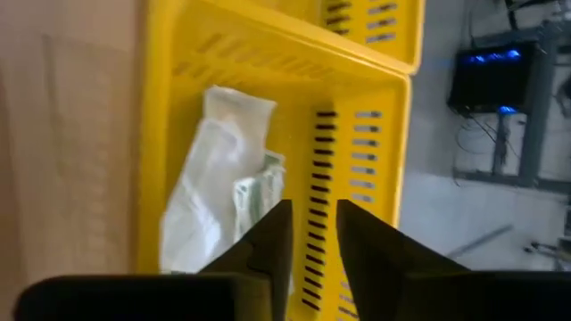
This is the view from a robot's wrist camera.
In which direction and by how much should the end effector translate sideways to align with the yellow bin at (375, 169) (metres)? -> Right 0.030 metres.
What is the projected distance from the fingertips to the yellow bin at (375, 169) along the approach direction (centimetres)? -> 3.5 centimetres.
